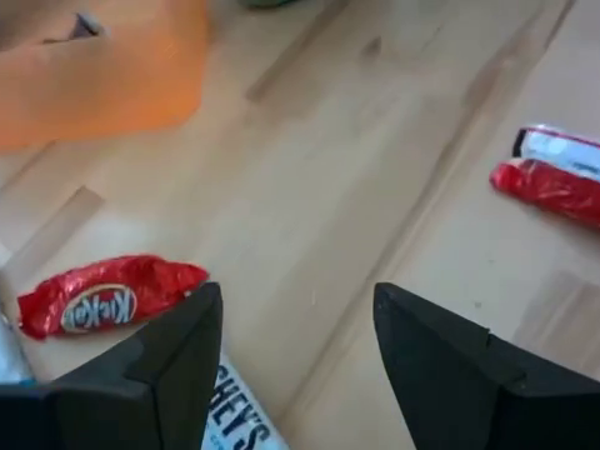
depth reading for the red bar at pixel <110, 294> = 7.1 inches.
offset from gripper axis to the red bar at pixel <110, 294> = Left: 3.1 inches and down: 1.3 inches.
